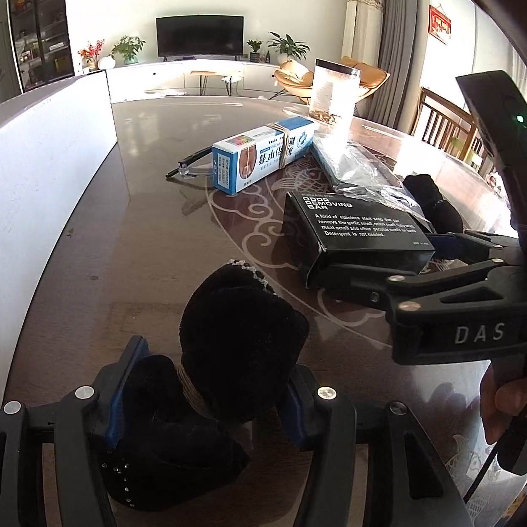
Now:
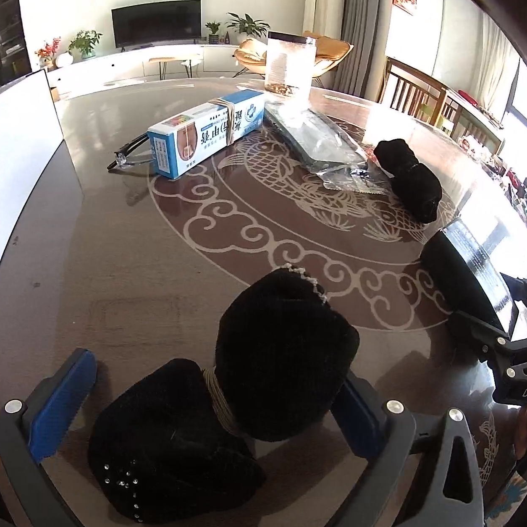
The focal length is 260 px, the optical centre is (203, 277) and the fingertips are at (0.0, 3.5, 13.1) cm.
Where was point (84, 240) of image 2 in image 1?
[141, 241]
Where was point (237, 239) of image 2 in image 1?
[290, 257]
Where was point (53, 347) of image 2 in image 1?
[108, 339]
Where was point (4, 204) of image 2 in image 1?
[63, 195]
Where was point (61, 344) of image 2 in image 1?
[117, 337]
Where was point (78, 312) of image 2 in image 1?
[136, 307]
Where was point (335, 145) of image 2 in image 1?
[374, 177]
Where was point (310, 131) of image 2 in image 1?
[349, 162]
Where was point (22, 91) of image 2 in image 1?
[86, 87]
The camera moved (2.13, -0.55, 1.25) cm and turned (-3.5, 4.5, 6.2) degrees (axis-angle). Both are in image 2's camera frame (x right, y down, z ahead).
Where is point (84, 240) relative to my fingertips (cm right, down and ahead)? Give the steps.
Same point in image 1: (141, 241)
Lens distortion: too large to triangulate
Depth by eye ≈ 15.9 cm
Right of the camera ≈ -7.9 cm
Down from the camera ≈ -2.5 cm
Offset = (right, down, depth) - fingertips = (-7.9, -2.5, 15.9) - (0.0, 3.5, 13.1) = (-7.9, -6.0, 2.8) cm
Between the fingers? no
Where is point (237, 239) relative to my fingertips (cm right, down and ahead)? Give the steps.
Same point in image 1: (290, 257)
Lens distortion: too large to triangulate
Depth by eye ≈ 15.7 cm
Right of the camera = (x - centre x) * depth / focal length = (237 - 203) * 15.7 / 260 = 2.1 cm
Down from the camera = (y - centre y) * depth / focal length = (239 - 277) * 15.7 / 260 = -2.3 cm
Offset = (right, down, depth) - fingertips = (2.1, -2.3, 15.7) - (0.0, 3.5, 13.1) = (2.1, -5.8, 2.6) cm
Between the fingers? no
